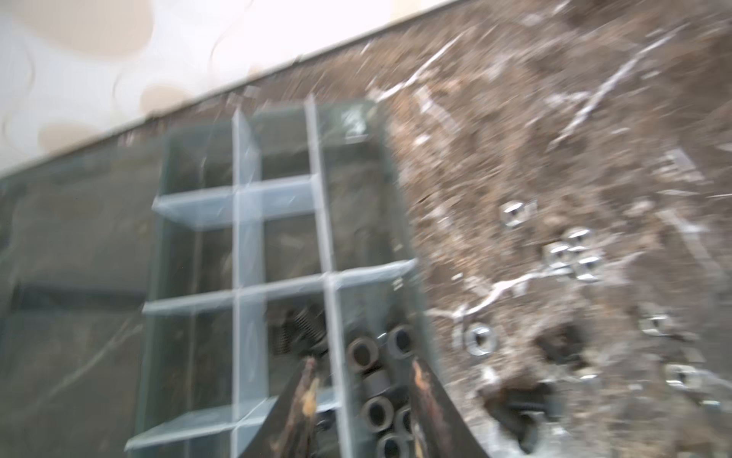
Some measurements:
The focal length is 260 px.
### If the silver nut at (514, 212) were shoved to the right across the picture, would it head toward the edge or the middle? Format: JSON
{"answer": "the edge"}

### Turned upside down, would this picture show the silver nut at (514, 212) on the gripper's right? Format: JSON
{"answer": "no"}

